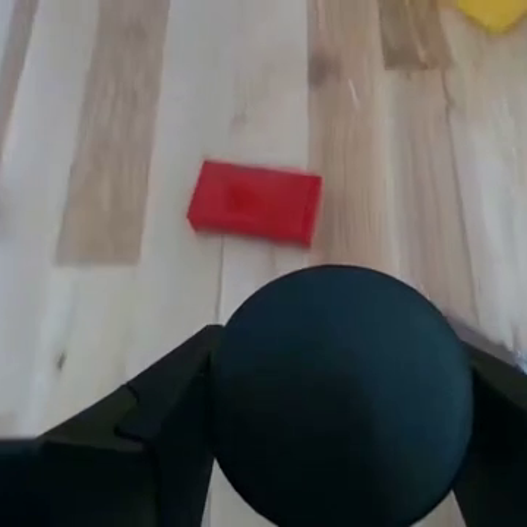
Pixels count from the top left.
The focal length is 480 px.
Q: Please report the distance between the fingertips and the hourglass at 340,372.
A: The gap is 0.032 m.
